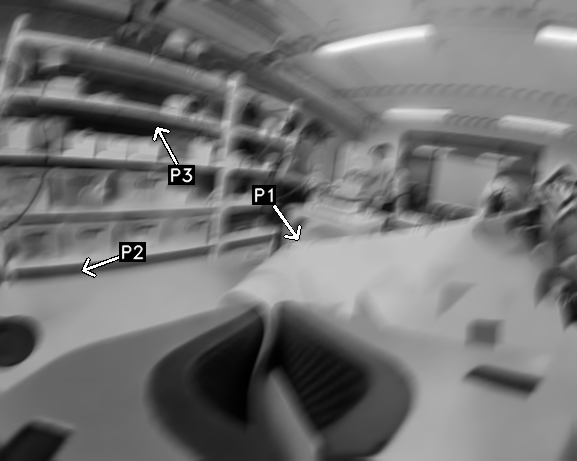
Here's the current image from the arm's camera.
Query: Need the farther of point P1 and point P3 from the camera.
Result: point P3
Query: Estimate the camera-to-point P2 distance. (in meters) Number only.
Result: 1.44
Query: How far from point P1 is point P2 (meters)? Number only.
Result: 1.85
